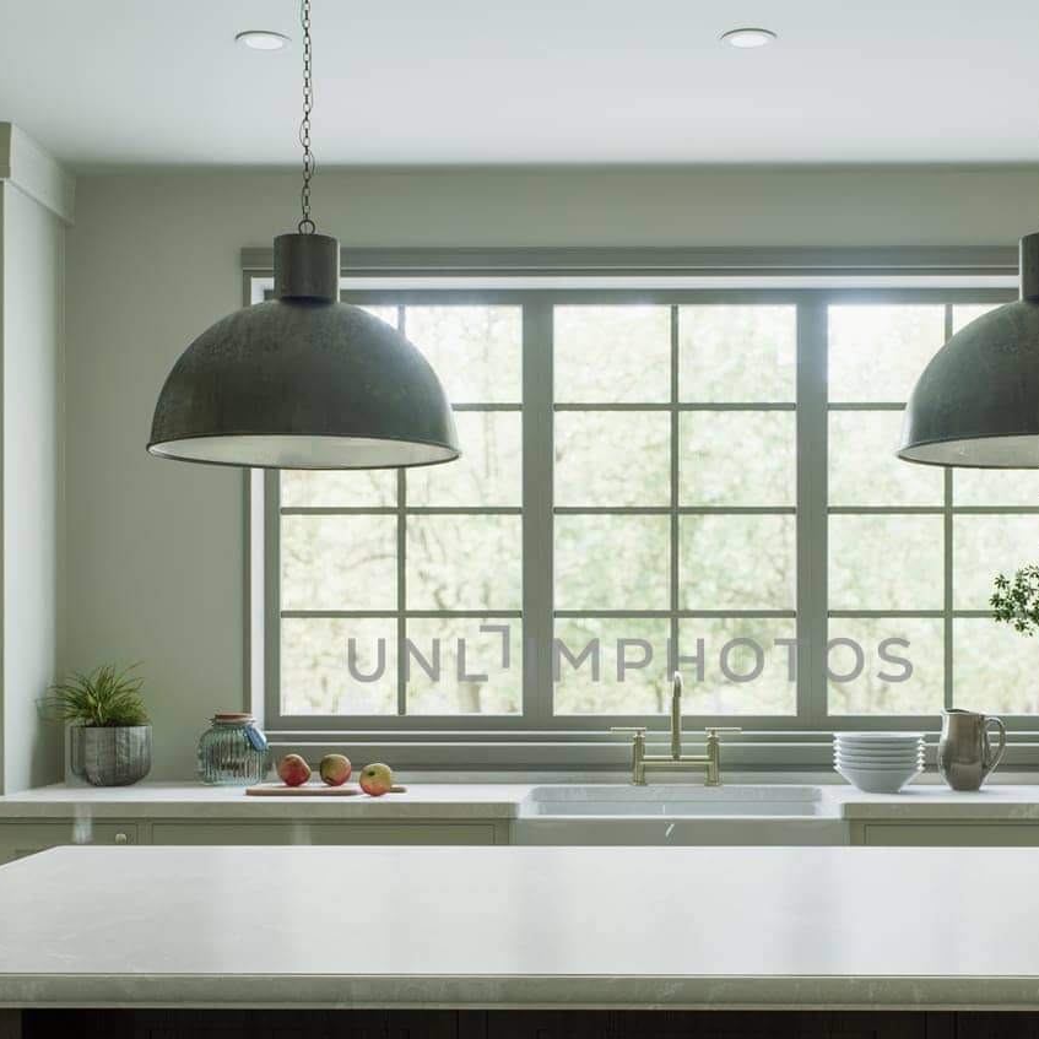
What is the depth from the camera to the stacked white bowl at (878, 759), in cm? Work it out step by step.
Opposite edges: (834, 762), (922, 762)
True span across the view ≈ 24.8 cm
Apparent span = 922 − 834 = 88 px
Focal length ≈ 1410 px
Depth = focal length × true span / apparent span = 1410 × 24.8 / 88 = 397.4 cm
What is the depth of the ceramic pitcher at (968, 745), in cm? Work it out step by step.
Opposite edges: (972, 711), (972, 792)
True span across the view ≈ 22.9 cm
Apparent span = 792 − 711 = 81 px
Depth = focal length × true span / apparent span = 1410 × 22.9 / 81 = 398.6 cm
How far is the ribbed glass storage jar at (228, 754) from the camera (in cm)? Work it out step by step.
Opposite edges: (197, 749), (269, 749)
True span across the view ≈ 21.1 cm
Apparent span = 269 − 197 = 72 px
Depth = focal length × true span / apparent span = 1410 × 21.1 / 72 = 413.2 cm
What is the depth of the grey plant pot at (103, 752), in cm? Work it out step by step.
Opposite edges: (66, 756), (151, 756)
True span across the view ≈ 24.3 cm
Apparent span = 151 − 66 = 85 px
Depth = focal length × true span / apparent span = 1410 × 24.3 / 85 = 403.1 cm
